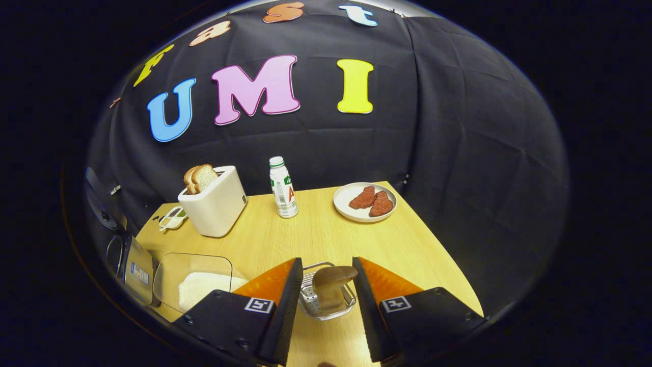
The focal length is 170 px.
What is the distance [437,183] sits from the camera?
699 mm

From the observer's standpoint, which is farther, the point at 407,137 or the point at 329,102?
the point at 407,137

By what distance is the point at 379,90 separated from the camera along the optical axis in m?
0.589

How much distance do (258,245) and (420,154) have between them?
2.770 ft

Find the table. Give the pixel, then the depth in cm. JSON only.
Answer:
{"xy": [316, 234], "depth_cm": 41.0}

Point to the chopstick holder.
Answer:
(326,306)

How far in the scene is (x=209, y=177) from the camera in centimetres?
39.4

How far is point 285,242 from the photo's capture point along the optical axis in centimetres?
38.5

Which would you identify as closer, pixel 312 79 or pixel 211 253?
pixel 211 253

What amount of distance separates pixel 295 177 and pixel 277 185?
0.288 metres

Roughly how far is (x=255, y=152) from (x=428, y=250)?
2.279 ft

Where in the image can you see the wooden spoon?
(332, 285)

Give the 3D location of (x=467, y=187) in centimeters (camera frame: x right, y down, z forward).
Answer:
(65.9, 0.3, 56.0)

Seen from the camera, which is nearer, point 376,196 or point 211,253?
point 211,253

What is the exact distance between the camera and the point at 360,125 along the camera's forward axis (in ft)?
2.146

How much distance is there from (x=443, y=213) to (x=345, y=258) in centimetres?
67.3

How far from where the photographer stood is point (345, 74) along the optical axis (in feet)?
1.731

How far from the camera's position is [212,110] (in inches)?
18.50

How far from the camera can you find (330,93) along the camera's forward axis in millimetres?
562

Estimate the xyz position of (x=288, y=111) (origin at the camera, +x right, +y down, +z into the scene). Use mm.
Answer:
(-150, -332, 564)
